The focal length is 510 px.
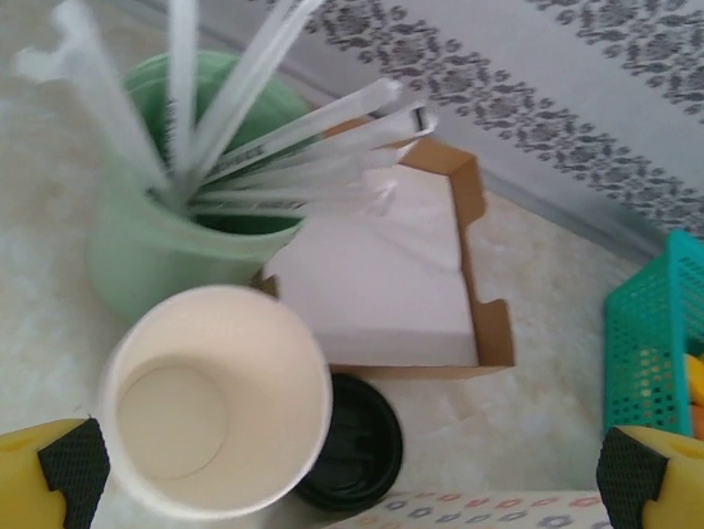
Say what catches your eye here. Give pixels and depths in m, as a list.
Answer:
- mint-green straw holder (152, 247): 0.234 m
- shallow cardboard box (396, 273): 0.440 m
- loose black lid (355, 446): 0.358 m

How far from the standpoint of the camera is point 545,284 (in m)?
0.561

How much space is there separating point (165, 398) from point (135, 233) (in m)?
0.102

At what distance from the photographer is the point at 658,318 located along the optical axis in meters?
0.502

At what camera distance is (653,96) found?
1.594ft

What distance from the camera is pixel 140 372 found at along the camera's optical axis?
0.861ft

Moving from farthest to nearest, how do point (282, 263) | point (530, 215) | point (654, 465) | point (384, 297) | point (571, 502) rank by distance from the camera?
point (530, 215), point (384, 297), point (282, 263), point (571, 502), point (654, 465)

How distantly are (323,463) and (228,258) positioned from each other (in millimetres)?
177

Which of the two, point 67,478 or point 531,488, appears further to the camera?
point 531,488

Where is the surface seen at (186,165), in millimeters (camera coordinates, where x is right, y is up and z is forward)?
(-91, 54, 274)

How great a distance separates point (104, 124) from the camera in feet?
0.644

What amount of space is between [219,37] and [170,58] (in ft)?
0.884

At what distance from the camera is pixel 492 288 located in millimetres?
517

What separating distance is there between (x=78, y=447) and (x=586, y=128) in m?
0.563

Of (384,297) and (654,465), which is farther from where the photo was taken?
(384,297)

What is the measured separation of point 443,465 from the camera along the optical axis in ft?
1.360

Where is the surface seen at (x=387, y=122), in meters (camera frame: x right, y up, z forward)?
(0.016, 0.064, 0.228)

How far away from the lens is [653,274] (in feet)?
1.750
